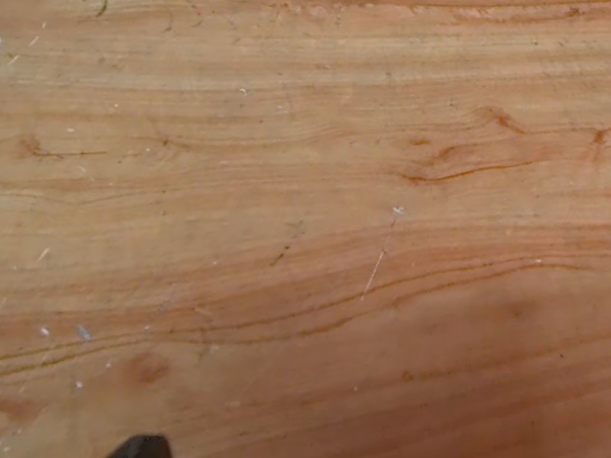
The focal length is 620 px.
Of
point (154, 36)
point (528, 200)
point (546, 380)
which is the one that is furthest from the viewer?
point (154, 36)

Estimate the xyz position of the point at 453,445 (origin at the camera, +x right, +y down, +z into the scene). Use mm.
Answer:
(42, 55, 178)

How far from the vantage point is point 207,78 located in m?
0.243

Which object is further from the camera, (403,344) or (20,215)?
(20,215)

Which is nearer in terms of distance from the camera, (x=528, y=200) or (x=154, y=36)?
(x=528, y=200)

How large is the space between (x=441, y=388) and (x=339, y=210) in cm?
6.3

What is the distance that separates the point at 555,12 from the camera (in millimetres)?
263

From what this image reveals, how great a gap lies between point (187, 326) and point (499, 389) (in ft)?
0.299

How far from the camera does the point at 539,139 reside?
0.747ft

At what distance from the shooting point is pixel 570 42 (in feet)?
0.830

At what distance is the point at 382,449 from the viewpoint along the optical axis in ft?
0.587

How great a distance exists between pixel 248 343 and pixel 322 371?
2.2 centimetres

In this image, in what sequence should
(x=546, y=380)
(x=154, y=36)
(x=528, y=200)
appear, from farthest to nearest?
(x=154, y=36)
(x=528, y=200)
(x=546, y=380)

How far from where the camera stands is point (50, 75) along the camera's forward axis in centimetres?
24.3

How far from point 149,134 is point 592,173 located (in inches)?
6.29

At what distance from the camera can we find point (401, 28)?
0.256m

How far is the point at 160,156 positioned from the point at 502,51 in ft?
0.456

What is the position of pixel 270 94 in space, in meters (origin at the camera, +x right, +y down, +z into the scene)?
(-0.012, -0.047, 0.239)

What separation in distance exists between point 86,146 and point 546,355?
0.530ft

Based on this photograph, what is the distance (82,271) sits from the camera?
0.680ft

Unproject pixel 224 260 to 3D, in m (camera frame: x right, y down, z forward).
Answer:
(-0.022, 0.008, 0.207)

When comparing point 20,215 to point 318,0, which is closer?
point 20,215

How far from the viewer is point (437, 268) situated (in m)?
0.203
